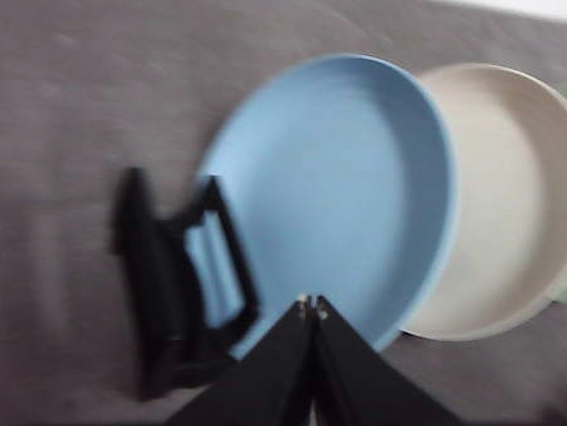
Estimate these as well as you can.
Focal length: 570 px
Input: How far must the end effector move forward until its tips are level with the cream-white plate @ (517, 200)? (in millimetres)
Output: 260 millimetres
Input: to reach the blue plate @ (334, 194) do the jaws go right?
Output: yes
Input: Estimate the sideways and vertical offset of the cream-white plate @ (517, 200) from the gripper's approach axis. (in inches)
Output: 5.7 inches right, 2.7 inches down
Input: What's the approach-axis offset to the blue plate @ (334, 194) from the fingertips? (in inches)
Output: 9.2 inches
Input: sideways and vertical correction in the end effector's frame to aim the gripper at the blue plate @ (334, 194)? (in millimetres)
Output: 15 millimetres right, 54 millimetres down
